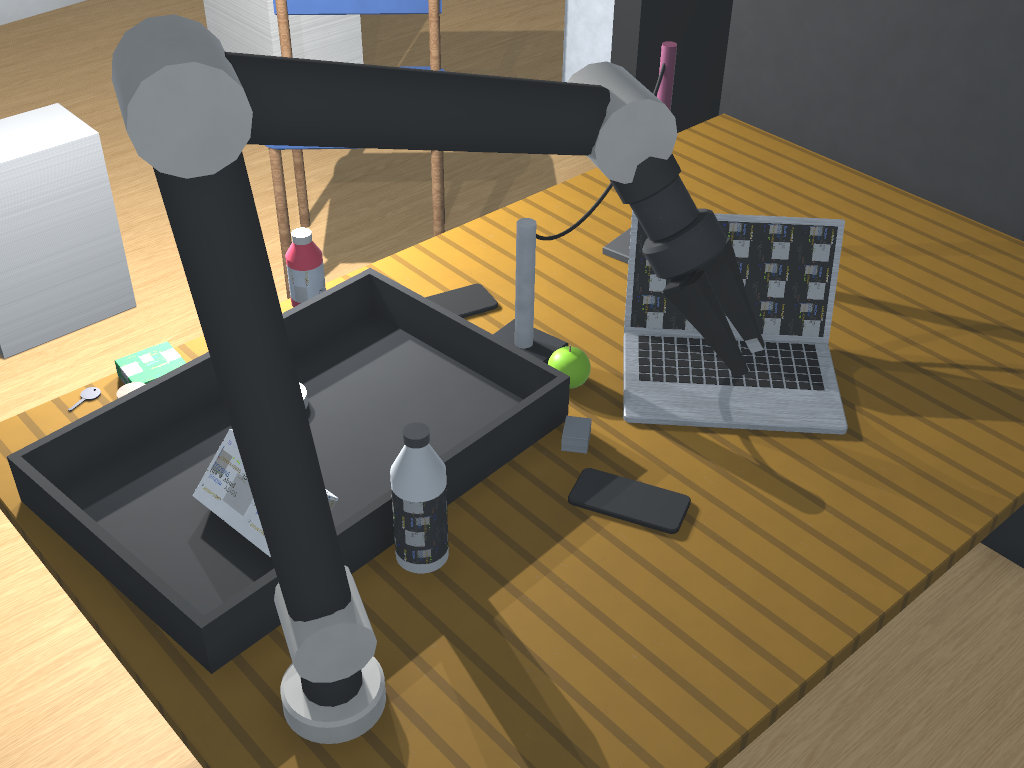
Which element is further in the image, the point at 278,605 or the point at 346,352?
the point at 346,352

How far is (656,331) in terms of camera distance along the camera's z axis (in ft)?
5.86

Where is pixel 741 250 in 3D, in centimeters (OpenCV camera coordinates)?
(33.6, -19.5, 173.3)

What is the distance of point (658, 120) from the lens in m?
1.07

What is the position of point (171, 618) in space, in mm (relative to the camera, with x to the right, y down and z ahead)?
(-373, 257, 1298)

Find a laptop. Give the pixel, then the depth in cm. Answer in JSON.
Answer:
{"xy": [786, 319], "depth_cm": 176.5}

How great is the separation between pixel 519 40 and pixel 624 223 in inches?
101.69

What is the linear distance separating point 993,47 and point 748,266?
61.5cm

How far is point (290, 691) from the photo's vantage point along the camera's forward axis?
1.23 m

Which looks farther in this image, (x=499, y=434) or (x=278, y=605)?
(x=499, y=434)

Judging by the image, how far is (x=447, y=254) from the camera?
198.4 cm

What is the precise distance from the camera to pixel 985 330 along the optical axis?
182.6 centimetres

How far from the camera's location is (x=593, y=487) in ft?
4.99

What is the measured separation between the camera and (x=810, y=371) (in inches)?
67.55

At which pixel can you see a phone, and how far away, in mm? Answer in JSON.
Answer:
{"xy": [630, 500], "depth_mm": 1503}

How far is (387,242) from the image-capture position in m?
3.27

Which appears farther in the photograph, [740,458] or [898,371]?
[898,371]

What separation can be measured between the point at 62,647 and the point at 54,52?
286.7 cm

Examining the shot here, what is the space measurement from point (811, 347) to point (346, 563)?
2.581 ft
